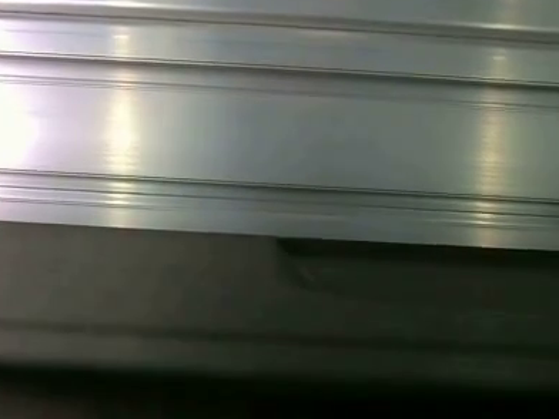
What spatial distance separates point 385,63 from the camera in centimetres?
19.5

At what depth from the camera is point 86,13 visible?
194 mm

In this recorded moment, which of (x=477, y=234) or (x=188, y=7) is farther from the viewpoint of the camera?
(x=477, y=234)

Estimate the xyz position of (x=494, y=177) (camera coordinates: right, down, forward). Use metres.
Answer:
(0.080, -0.012, 0.211)

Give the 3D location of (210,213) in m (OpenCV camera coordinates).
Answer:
(-0.026, 0.001, 0.211)

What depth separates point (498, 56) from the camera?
0.641 feet

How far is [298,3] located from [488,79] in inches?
2.78

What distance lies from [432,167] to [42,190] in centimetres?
14.6

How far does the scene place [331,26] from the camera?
194mm

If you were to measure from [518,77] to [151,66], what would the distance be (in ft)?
0.419

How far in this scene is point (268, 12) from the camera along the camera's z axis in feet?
0.636

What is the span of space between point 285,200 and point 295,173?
1.1 cm

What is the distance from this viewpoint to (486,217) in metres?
0.213

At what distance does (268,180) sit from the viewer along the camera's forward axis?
0.207m

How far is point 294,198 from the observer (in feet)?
0.689

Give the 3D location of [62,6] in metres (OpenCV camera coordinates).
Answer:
(-0.075, -0.071, 0.194)

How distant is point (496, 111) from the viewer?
0.202m

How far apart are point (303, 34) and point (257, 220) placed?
0.224 ft

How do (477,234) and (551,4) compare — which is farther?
(477,234)

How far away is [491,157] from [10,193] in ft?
0.591
